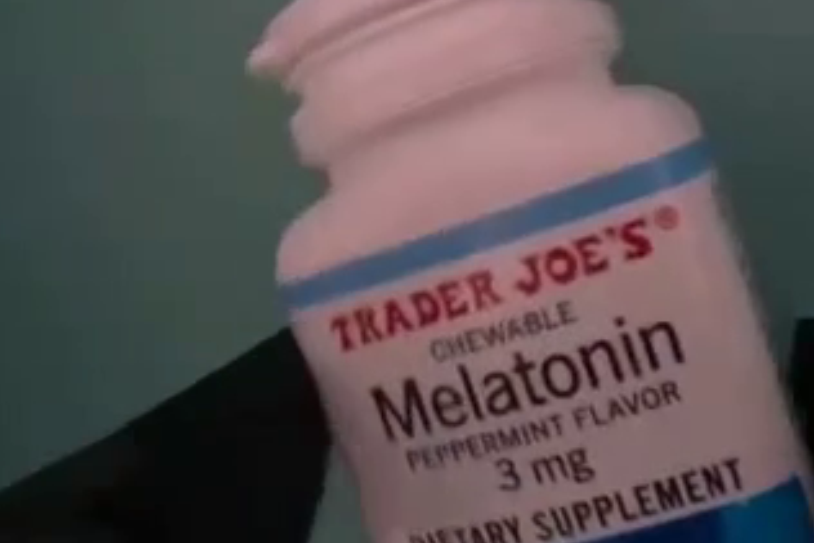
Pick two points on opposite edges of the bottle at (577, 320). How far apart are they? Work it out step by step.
Real span ≈ 4.3 cm
Edge pixels: (324, 399), (742, 269)
Span in pixels = sqrt((742 - 324)^2 + (399 - 269)^2) = 438 px
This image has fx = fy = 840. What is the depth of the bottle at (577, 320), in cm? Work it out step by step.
Depth = focal length * real span / span in pixels = 840 * 4.3 / 438 = 8.2 cm
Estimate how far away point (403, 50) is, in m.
0.077
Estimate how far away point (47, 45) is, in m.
0.128
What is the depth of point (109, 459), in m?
0.069
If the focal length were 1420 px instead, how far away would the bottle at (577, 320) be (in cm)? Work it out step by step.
Depth = focal length * real span / span in pixels = 1420 * 4.3 / 438 = 13.9 cm
